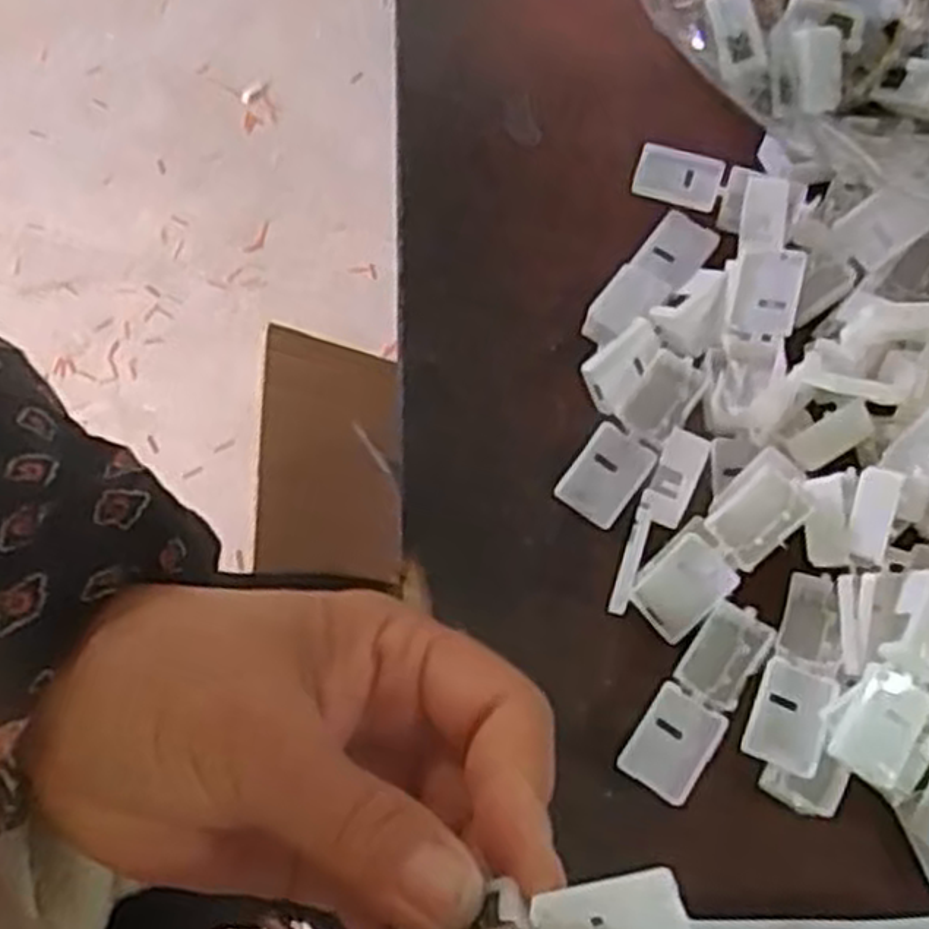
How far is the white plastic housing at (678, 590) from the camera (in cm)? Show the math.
Endpoints: (645, 622), (721, 545)
Physical size ≈ 3.0 cm
Size in the image = √((721 − 645)² + (622 − 545)²) = 108 px
Focal length ≈ 1060 px
Depth = focal length × physical size / size in the image = 1060 × 3.0 / 108 = 29.4 cm
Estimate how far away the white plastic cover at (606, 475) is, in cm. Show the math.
Endpoints: (635, 436), (578, 516)
Physical size ≈ 2.9 cm
Size in the image = √((635 − 578)² + (516 − 436)²) = 98 px
Depth = focal length × physical size / size in the image = 1060 × 2.9 / 98 = 31.4 cm
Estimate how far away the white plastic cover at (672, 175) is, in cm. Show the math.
Endpoints: (635, 167), (723, 191)
Physical size ≈ 3.0 cm
Size in the image = √((723 − 635)² + (191 − 167)²) = 91 px
Depth = focal length × physical size / size in the image = 1060 × 3.0 / 91 = 34.9 cm
